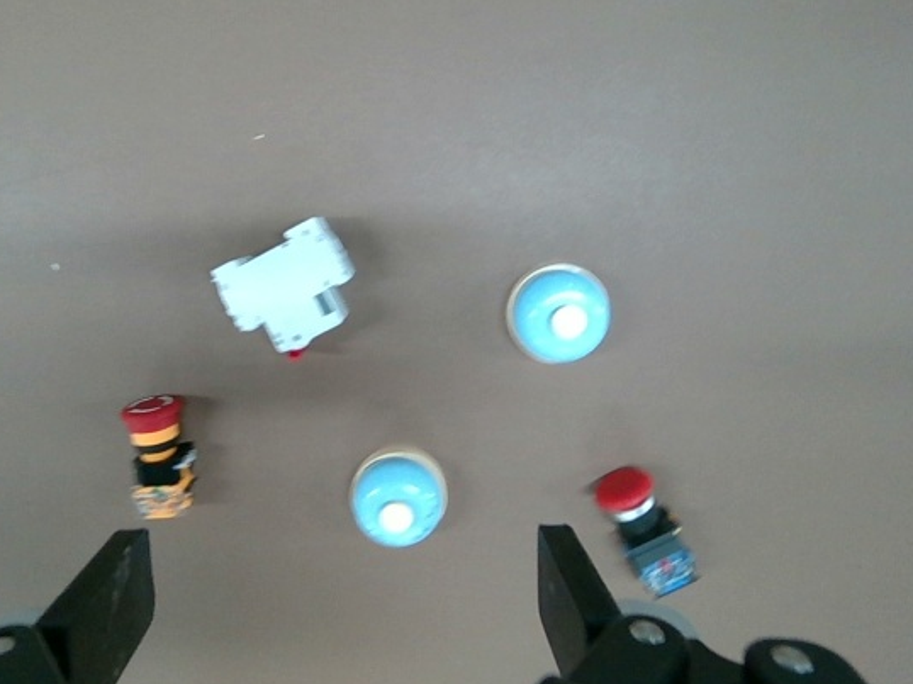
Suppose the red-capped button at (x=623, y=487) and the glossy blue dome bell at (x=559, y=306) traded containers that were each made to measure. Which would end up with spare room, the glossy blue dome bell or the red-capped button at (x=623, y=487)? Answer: the red-capped button
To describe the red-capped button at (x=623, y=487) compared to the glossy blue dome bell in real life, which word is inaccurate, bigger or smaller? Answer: bigger
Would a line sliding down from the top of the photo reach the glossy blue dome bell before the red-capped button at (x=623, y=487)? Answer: yes
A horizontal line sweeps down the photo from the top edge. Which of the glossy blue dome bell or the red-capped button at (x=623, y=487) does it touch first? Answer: the glossy blue dome bell
